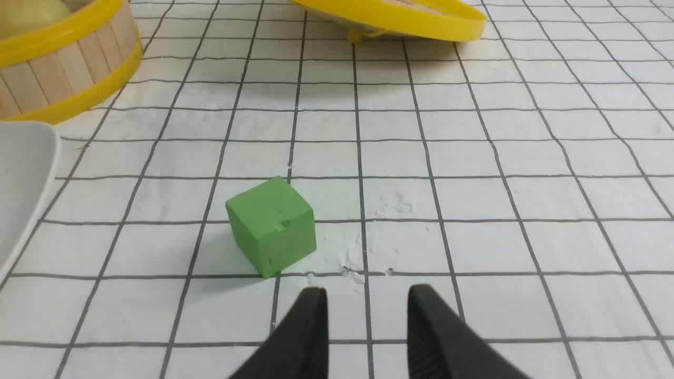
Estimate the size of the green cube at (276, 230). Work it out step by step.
Real span ≈ 4.7 cm
Edge pixels: (253, 187), (294, 263)
Span in the image = √((294 - 253)² + (263 - 187)²) = 86 px
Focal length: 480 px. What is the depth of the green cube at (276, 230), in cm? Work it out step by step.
Distance = focal length × real span / span in the image = 480 × 4.7 / 86 = 26.2 cm
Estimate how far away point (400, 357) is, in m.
0.229
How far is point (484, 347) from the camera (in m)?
0.087
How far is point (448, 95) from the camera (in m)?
0.395
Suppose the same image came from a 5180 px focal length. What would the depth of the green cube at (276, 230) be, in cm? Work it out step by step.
Distance = focal length × real span / span in the image = 5180 × 4.7 / 86 = 283.1 cm
